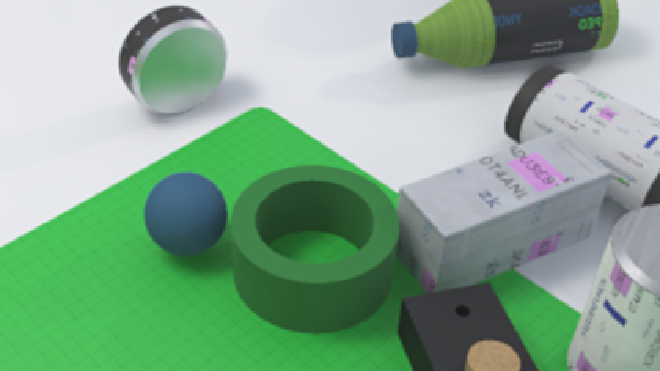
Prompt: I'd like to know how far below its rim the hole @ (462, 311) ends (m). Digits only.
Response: 0.007

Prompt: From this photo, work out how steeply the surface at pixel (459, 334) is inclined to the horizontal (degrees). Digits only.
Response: 0

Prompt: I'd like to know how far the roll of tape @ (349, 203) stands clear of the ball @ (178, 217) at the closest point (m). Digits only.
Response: 0.008

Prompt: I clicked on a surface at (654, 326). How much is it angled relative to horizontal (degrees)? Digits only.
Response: 90

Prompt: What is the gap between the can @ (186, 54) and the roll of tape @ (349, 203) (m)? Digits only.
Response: 0.147

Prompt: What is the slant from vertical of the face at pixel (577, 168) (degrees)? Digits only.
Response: 90

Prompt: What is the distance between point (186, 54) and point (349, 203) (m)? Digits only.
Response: 0.192

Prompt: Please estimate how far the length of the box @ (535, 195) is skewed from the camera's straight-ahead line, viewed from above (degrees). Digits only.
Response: 59

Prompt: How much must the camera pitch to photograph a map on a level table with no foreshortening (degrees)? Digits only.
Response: 48

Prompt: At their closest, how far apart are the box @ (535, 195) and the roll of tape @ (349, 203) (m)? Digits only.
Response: 0.004

